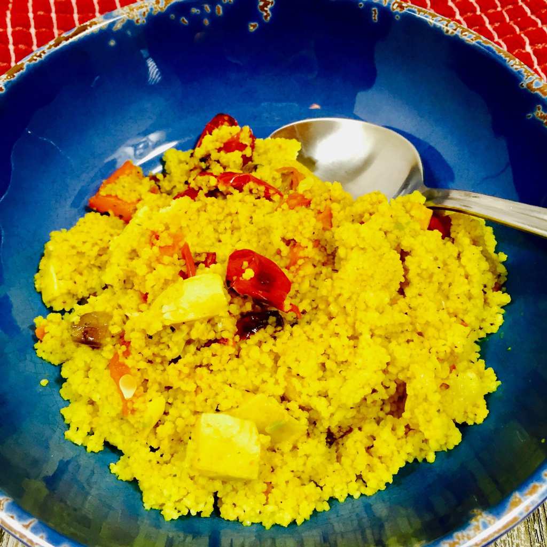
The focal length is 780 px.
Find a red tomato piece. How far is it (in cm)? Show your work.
Position in the image: (261, 280)
Edge pixels: (228, 257), (286, 297)
Size in pixels = √((286 - 228)² + (297 - 257)²) = 70 px
Physical size ≈ 2.5 cm
Depth = focal length · physical size / size in pixels = 780 · 2.5 / 70 = 27.9 cm
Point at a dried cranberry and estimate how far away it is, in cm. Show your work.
Position in the image: (256, 322)
Edge pixels: (237, 328), (280, 314)
Size in pixels = √((280 - 237)² + (328 - 314)²) = 45 px
Physical size ≈ 1.7 cm
Depth = focal length · physical size / size in pixels = 780 · 1.7 / 45 = 29.5 cm
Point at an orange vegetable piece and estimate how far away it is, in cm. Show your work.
Position in the image: (115, 200)
Edge pixels: (108, 212), (131, 162)
Size in pixels = √((131 - 108)² + (212 - 162)²) = 55 px
Physical size ≈ 2.3 cm
Depth = focal length · physical size / size in pixels = 780 · 2.3 / 55 = 32.6 cm
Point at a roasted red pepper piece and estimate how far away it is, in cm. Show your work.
Position in the image: (241, 182)
Edge pixels: (200, 173), (281, 194)
Size in pixels = √((281 - 200)² + (194 - 173)²) = 84 px
Physical size ≈ 3.3 cm
Depth = focal length · physical size / size in pixels = 780 · 3.3 / 84 = 30.6 cm
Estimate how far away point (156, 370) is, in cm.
27.5
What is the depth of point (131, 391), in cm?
27.1
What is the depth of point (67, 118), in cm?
33.0
